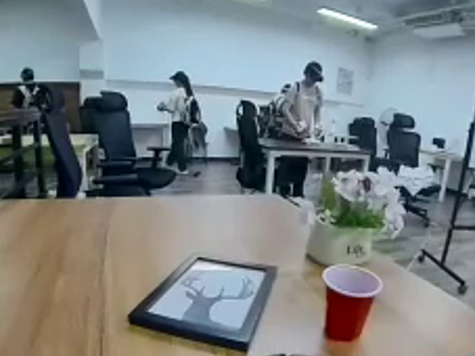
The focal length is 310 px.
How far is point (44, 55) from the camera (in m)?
4.10
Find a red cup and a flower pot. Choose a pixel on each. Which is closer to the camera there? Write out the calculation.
Red cup: pixel (344, 308), depth ≈ 35.7 cm
Flower pot: pixel (333, 246), depth ≈ 57.3 cm
Depths: 35.7 < 57.3
Closer: red cup
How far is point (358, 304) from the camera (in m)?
0.35
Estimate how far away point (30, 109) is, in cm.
154.5
